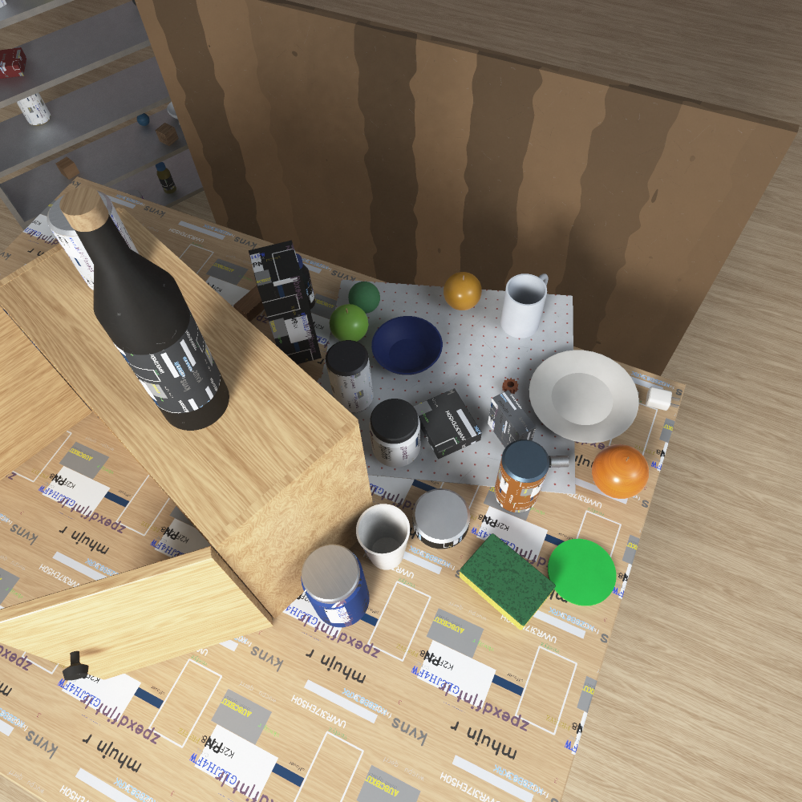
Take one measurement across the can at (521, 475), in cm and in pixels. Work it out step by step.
Real size ≈ 6.2 cm
Opposite edges: (499, 468), (542, 483)
Size in the image = √((542 - 499)² + (483 - 468)²) = 46 px
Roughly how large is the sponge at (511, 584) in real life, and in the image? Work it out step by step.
Real size ≈ 11.4 cm
Opposite edges: (473, 553), (539, 608)
Size in the image = √((539 - 473)² + (608 - 553)²) = 86 px
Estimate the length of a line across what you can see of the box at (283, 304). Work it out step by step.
Real size ≈ 6.5 cm
Opposite edges: (265, 309), (307, 298)
Size in the image = √((307 - 265)² + (309 - 298)²) = 43 px
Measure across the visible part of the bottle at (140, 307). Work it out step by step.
Real size ≈ 7.4 cm
Opposite edges: (106, 331), (176, 283)
Size in the image = √((176 - 106)² + (331 - 283)²) = 85 px
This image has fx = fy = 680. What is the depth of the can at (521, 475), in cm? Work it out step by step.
Distance from the camera = focal length × real size / size in the image = 680 × 6.2 / 46 = 91.7 cm
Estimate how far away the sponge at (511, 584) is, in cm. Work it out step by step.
Distance from the camera = focal length × real size / size in the image = 680 × 11.4 / 86 = 90.1 cm
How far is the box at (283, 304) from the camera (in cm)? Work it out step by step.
Distance from the camera = focal length × real size / size in the image = 680 × 6.5 / 43 = 102.8 cm
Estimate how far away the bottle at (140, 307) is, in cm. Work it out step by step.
Distance from the camera = focal length × real size / size in the image = 680 × 7.4 / 85 = 59.2 cm
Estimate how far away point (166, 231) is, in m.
1.34
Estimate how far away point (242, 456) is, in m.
0.73
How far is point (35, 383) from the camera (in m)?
1.01
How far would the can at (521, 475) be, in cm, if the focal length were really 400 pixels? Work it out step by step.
Distance from the camera = focal length × real size / size in the image = 400 × 6.2 / 46 = 53.9 cm
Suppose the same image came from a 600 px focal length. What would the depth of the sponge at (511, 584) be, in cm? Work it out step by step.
Distance from the camera = focal length × real size / size in the image = 600 × 11.4 / 86 = 79.5 cm
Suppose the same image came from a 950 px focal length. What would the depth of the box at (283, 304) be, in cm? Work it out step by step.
Distance from the camera = focal length × real size / size in the image = 950 × 6.5 / 43 = 143.6 cm
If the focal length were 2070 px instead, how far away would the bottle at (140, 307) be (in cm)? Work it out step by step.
Distance from the camera = focal length × real size / size in the image = 2070 × 7.4 / 85 = 180.2 cm
